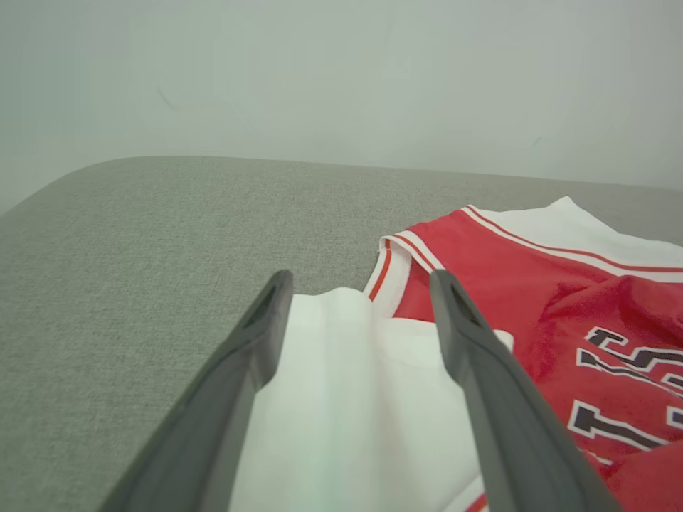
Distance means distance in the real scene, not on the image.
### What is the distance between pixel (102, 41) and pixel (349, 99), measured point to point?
32.2 cm.

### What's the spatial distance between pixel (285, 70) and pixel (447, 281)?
44.9 cm.

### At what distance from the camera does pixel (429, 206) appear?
28.7 cm.

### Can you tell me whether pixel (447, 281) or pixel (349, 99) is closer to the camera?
Pixel (447, 281).

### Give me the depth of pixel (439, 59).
44.5 cm.

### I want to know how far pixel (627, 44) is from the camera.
43.4 cm.

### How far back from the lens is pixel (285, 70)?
45.3 cm.

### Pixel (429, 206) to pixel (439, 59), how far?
27.7 cm.

